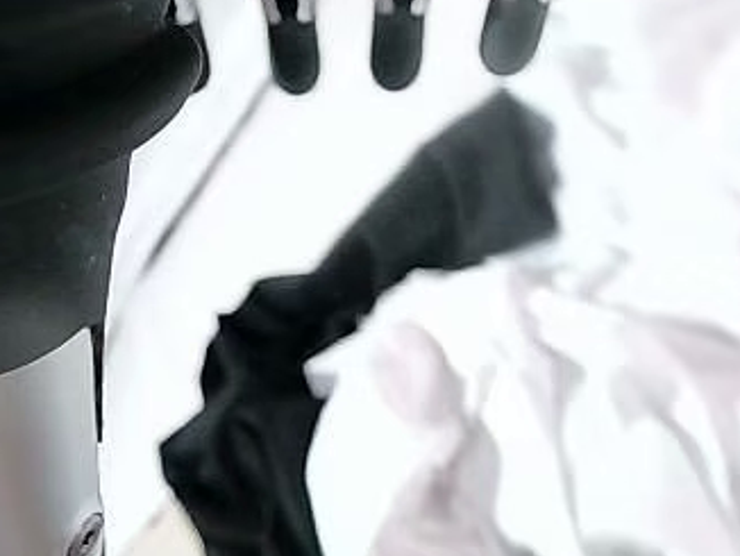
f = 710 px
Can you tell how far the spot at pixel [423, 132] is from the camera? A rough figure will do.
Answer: 0.47 m.
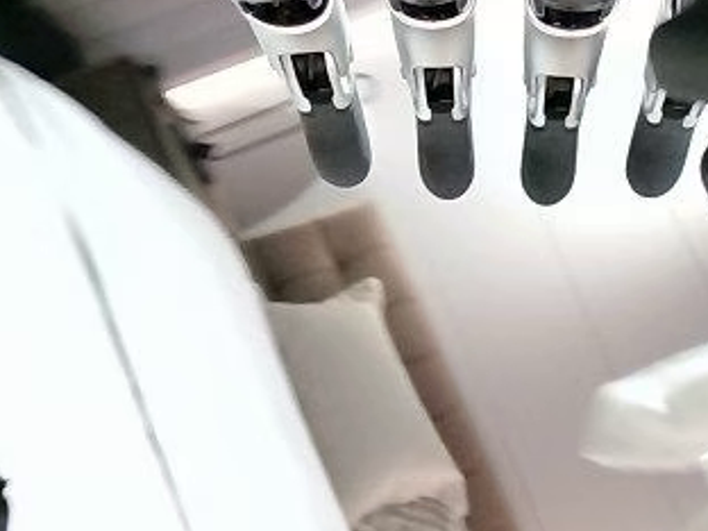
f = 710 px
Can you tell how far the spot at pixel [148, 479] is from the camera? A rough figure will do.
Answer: 0.80 m.
